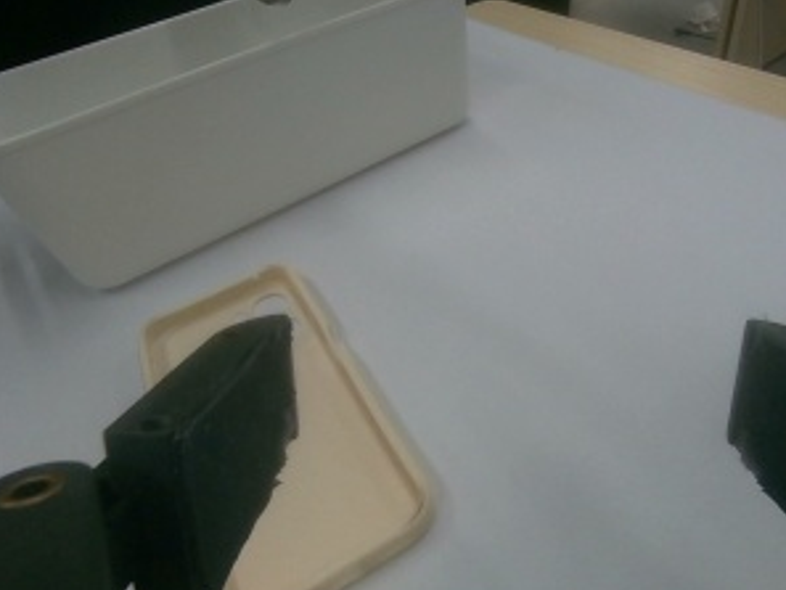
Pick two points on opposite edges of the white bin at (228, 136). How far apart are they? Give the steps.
Physical size ≈ 25.6 cm
Opposite edges: (3, 198), (465, 44)
Apparent size = √((465 - 3)² + (198 - 44)²) = 487 px
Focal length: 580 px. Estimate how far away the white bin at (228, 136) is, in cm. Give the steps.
Depth = focal length · physical size / apparent size = 580 · 25.6 / 487 = 30.5 cm
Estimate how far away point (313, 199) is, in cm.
35.2
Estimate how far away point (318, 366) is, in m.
0.26
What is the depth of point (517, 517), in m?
0.20
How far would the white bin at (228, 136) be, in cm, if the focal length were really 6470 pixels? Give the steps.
Depth = focal length · physical size / apparent size = 6470 · 25.6 / 487 = 340.1 cm
